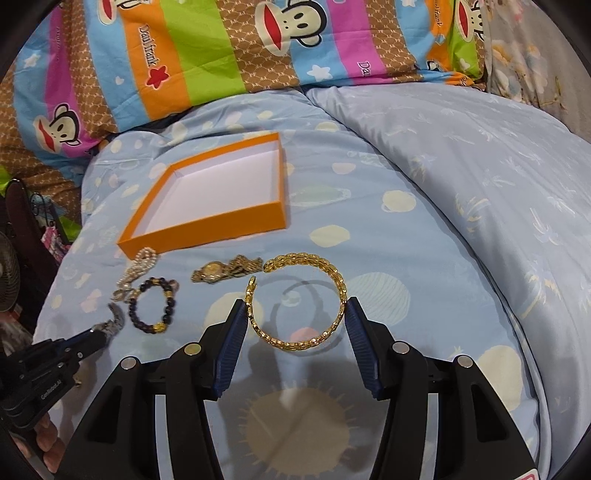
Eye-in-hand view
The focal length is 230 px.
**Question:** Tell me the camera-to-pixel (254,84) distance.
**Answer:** ~48.0 cm.

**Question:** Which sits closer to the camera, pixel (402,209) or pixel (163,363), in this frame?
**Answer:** Pixel (163,363).

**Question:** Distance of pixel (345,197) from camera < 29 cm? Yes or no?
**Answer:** Yes.

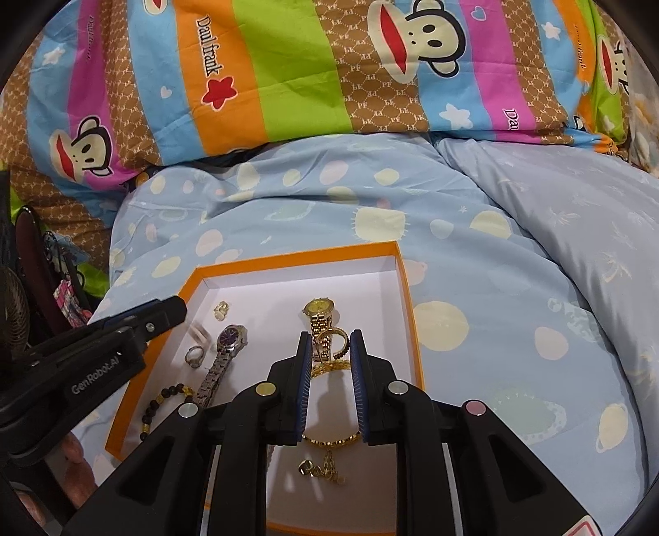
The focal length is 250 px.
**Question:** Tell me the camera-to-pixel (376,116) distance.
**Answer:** ~38.7 cm.

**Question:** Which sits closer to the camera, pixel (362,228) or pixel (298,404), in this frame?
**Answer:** Pixel (298,404).

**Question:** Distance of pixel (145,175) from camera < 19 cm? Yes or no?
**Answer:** No.

